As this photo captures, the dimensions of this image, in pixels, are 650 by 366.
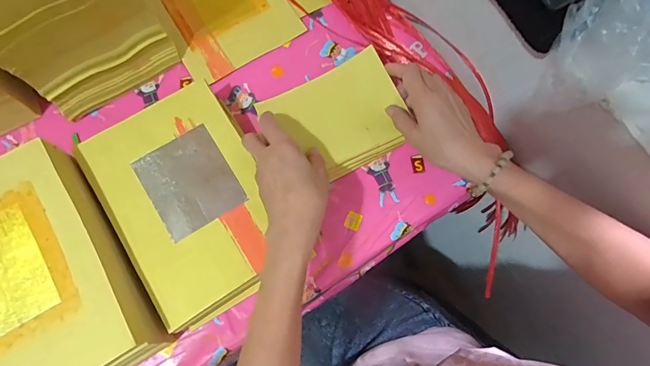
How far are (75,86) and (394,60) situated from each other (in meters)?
0.382

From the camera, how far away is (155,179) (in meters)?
0.418

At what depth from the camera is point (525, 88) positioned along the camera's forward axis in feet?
1.384

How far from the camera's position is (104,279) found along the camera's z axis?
1.154 feet

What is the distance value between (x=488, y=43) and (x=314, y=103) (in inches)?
8.30

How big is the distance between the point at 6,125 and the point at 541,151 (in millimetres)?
644

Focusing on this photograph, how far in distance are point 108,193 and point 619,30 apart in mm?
491

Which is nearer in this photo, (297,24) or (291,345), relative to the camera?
(291,345)

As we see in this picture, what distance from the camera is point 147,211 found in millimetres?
408

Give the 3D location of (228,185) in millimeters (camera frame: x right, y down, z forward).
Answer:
(-106, 2, 421)

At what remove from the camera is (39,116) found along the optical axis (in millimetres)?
479

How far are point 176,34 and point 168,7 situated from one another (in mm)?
45

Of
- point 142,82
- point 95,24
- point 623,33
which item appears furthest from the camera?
point 142,82

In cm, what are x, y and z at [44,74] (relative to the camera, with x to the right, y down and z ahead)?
(-30.1, -11.7, 41.3)

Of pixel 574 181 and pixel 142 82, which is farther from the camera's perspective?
pixel 142 82

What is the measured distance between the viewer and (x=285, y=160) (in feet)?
1.182

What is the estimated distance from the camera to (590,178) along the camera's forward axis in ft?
1.343

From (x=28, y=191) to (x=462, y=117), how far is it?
43.7 centimetres

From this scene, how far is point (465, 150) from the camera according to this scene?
1.259ft

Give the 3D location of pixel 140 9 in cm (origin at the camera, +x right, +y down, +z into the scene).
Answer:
(-19.7, -18.6, 41.1)

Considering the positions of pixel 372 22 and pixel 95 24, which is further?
pixel 372 22

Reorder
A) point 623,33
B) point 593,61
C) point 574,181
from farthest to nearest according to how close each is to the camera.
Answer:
point 574,181, point 593,61, point 623,33

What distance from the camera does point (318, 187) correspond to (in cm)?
36.0
